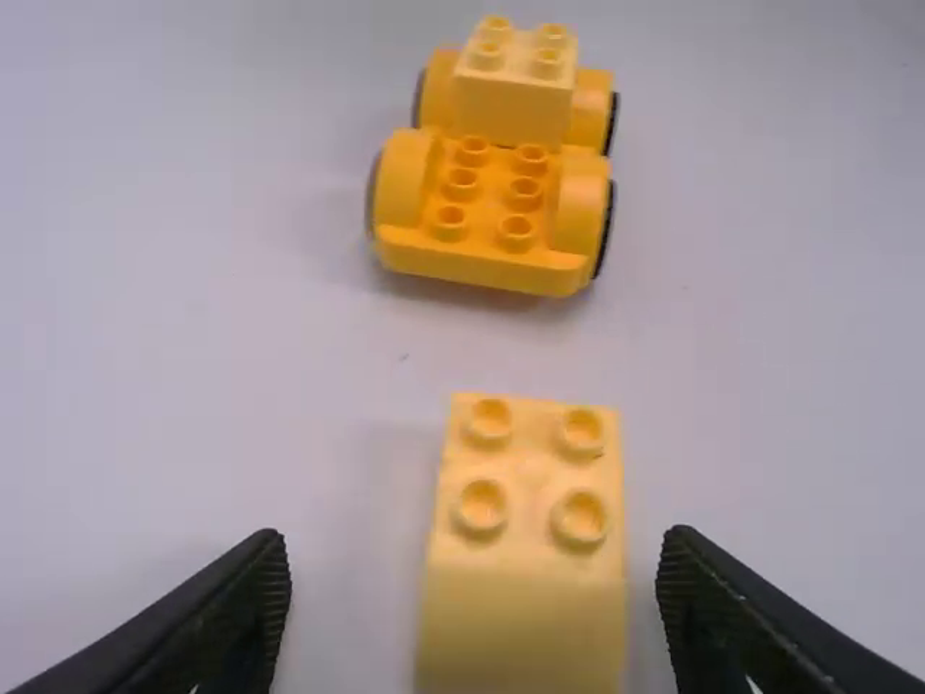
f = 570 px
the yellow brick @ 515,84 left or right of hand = Right.
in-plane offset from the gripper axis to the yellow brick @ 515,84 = Right: 0.010 m, up: 0.071 m.
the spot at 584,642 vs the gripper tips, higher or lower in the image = Lower.
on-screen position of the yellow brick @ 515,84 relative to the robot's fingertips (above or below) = Above.
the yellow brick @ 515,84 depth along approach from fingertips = 0.096 m.
